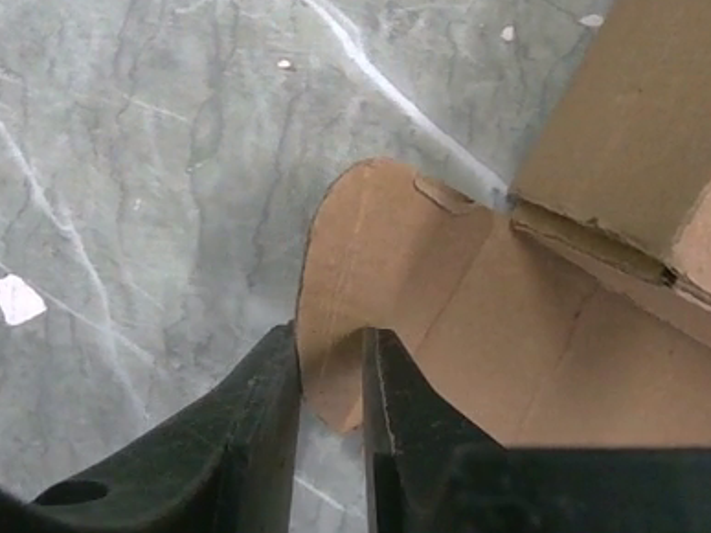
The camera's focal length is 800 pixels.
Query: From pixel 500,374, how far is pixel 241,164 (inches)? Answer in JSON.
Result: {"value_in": 2.7}
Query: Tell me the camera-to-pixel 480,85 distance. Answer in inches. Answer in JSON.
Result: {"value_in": 6.2}
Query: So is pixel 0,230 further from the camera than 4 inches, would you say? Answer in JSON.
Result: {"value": true}
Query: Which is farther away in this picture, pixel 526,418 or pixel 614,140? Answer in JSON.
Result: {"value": "pixel 526,418"}
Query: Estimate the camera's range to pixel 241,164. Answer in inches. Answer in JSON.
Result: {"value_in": 6.1}
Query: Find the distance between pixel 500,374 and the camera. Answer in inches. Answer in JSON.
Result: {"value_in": 6.6}
